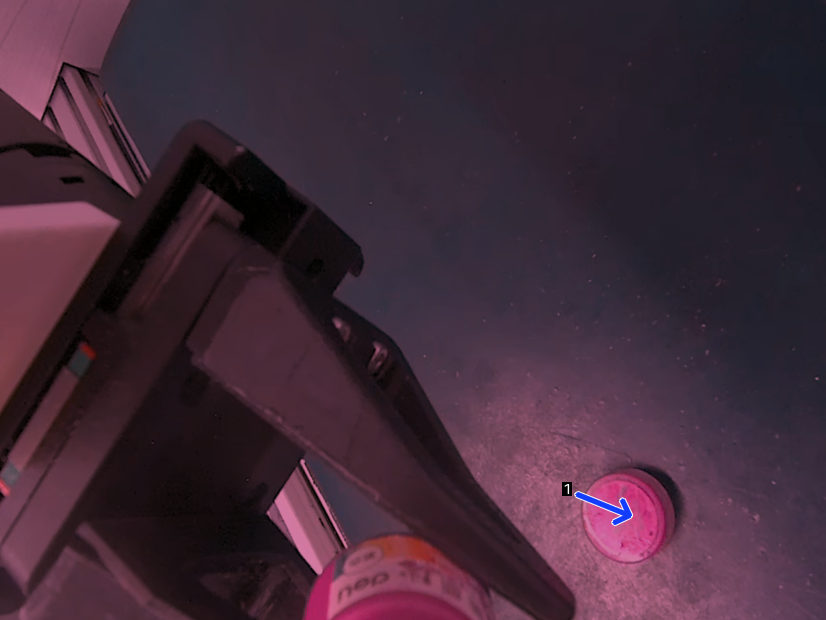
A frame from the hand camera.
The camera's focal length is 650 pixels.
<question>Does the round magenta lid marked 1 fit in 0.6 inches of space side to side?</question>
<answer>no</answer>
